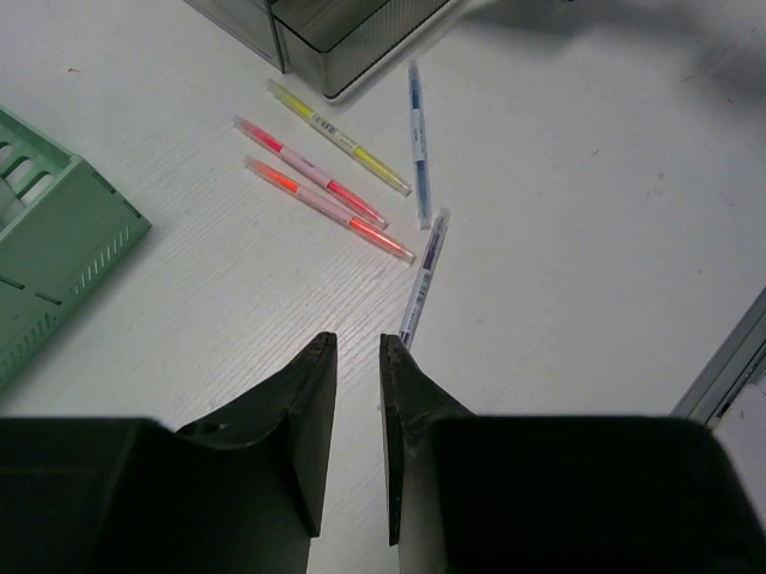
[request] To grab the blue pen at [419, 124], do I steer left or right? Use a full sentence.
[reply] Horizontally, the blue pen at [419, 124] is offset from the gripper to the right.
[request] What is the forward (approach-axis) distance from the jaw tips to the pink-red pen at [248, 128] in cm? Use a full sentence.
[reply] The gripper's remaining advance to be level with the pink-red pen at [248, 128] is 25.5 cm.
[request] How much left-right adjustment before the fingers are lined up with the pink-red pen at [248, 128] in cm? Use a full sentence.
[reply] Compared with the fingertips, the pink-red pen at [248, 128] sits off to the side by 9.7 cm left.
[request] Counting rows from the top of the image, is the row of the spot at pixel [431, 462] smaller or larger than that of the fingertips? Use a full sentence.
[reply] The row number is larger for the spot at pixel [431, 462].
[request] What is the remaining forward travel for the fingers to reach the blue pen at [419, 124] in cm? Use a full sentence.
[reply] In the pointing direction, the distance still to close between the jaws and the blue pen at [419, 124] is 25.9 cm.
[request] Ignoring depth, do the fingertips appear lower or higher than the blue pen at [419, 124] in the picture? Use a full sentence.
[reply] The fingertips are lower in the picture.
